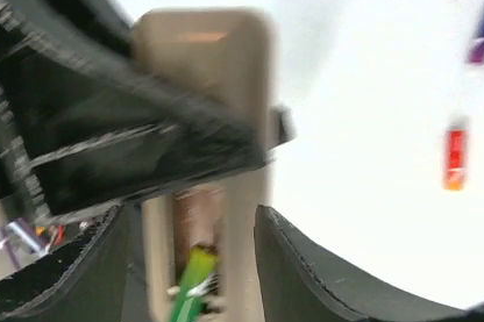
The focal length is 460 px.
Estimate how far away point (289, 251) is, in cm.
10.3
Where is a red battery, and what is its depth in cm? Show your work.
Location: (454, 179)
Endpoints: (455, 124), (455, 190)
Span in pixels = 190 - 124 = 66 px
True span ≈ 4.7 cm
Depth = focal length * true span / span in pixels = 460 * 4.7 / 66 = 32.8 cm
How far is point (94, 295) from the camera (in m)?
0.100
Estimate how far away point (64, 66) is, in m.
0.157
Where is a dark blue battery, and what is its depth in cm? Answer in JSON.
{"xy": [483, 40], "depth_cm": 30.5}
